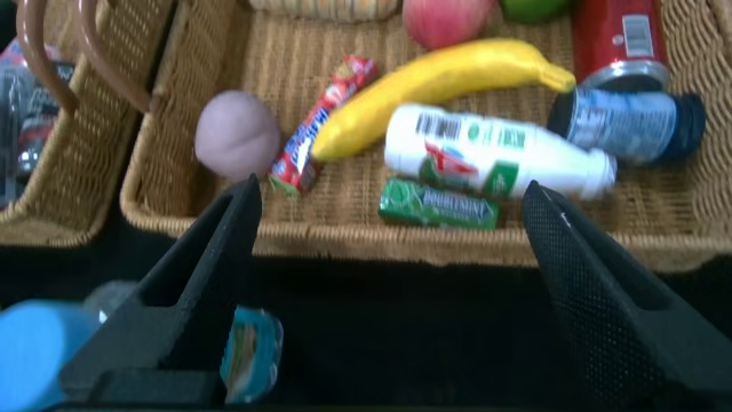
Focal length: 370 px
What's the spatial distance between the green packet at pixel [440, 203] and pixel [686, 317]? -> 18.8 cm
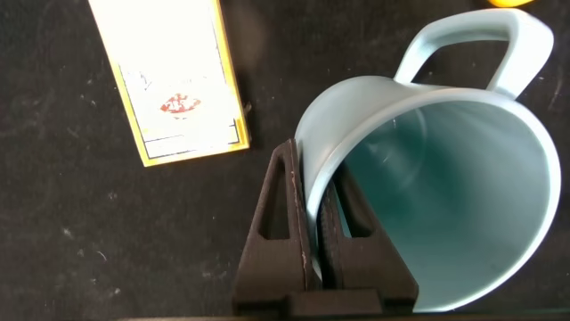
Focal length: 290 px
What's the spatial distance between the flat cream-and-gold card box at pixel [174, 80] and the pale teal mug at pixel [463, 196]? -> 14.4 cm
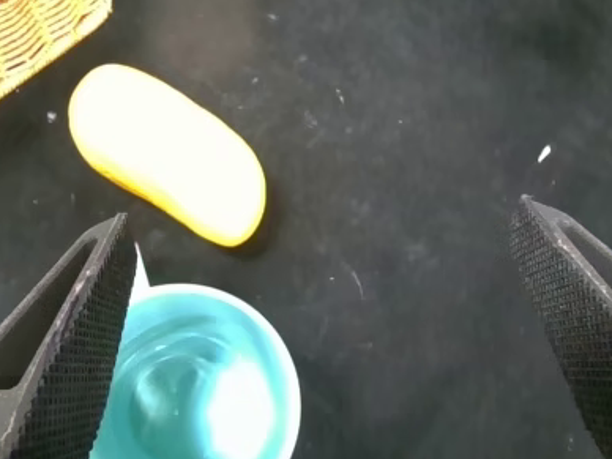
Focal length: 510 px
What's the spatial distance between pixel [338, 59] and the mug at pixel [188, 401]? -> 23.5 cm
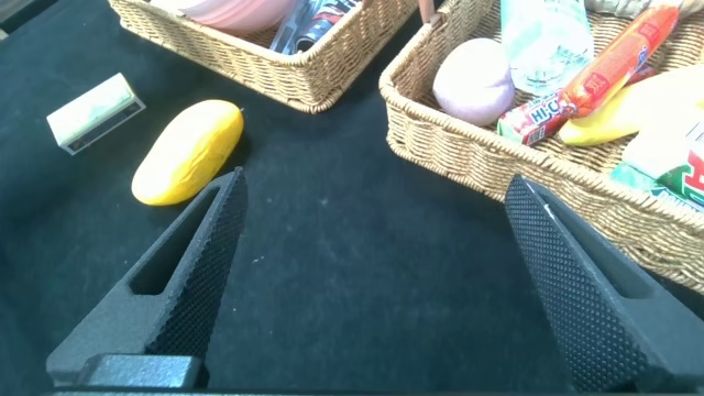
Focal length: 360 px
What's the spatial distance between pixel [79, 336] and the fruit at pixel [188, 153]? -> 26.7 cm
